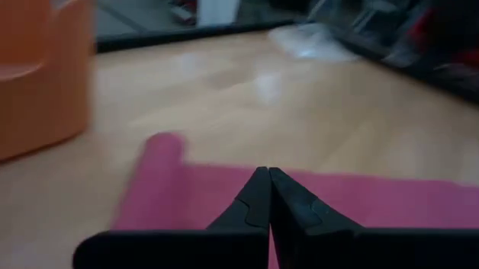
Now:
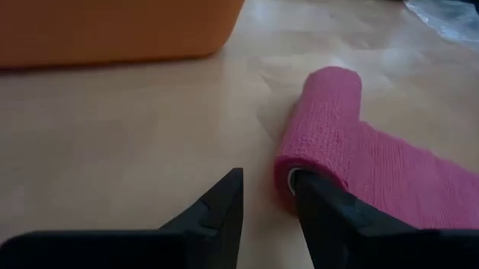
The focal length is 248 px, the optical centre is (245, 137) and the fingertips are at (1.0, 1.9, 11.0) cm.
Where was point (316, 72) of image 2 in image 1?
[150, 138]
